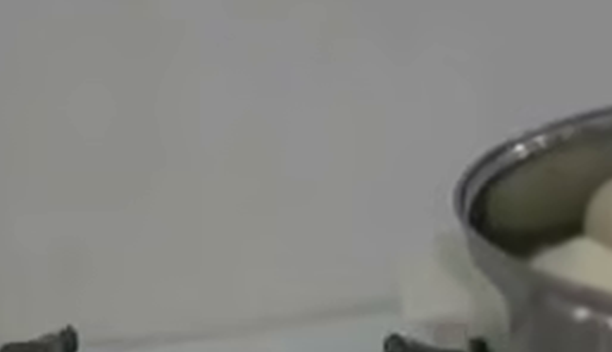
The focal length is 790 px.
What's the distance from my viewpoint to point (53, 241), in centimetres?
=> 74.4 cm
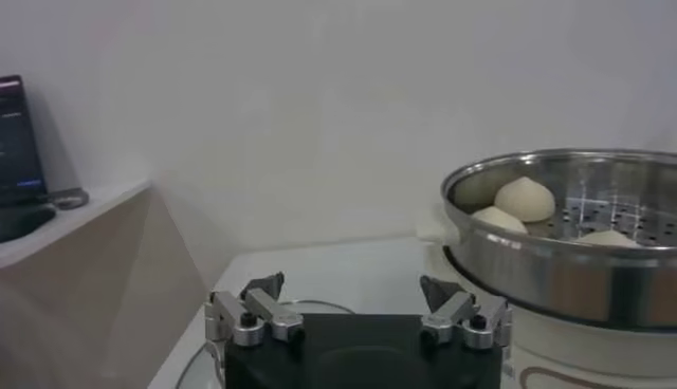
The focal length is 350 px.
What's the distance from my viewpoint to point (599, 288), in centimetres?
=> 26.2 cm
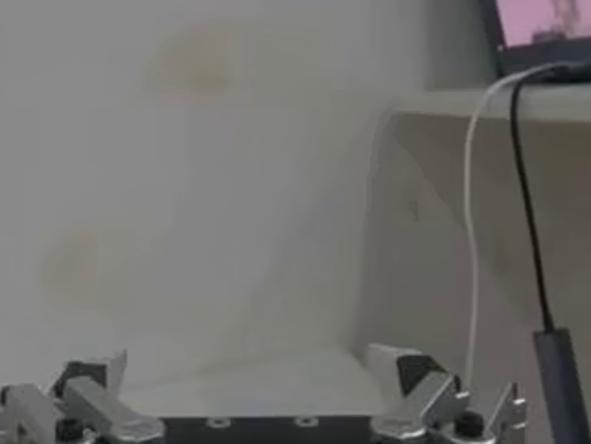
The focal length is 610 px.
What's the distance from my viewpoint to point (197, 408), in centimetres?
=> 57.4 cm
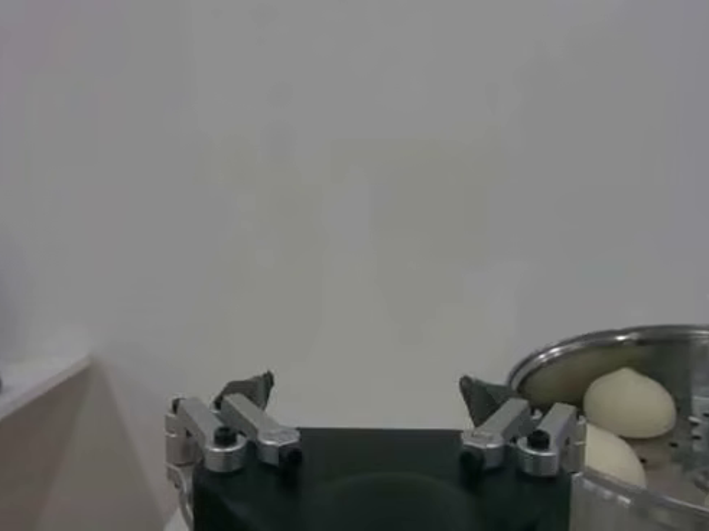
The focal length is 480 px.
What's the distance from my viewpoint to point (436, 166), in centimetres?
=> 67.9 cm
